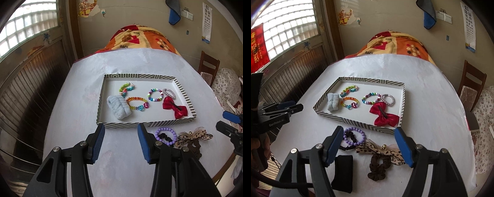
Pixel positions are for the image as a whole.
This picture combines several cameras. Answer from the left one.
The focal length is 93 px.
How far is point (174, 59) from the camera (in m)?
0.500
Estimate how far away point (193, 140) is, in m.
0.213
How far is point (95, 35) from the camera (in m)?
0.641
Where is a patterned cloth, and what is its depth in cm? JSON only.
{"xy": [142, 38], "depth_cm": 55.5}
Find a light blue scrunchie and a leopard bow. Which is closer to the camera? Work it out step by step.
Light blue scrunchie: pixel (119, 107), depth ~ 27.3 cm
Leopard bow: pixel (193, 136), depth ~ 21.7 cm
Depths: 21.7 < 27.3
Answer: leopard bow
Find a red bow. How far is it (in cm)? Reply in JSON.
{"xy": [174, 108], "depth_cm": 29.5}
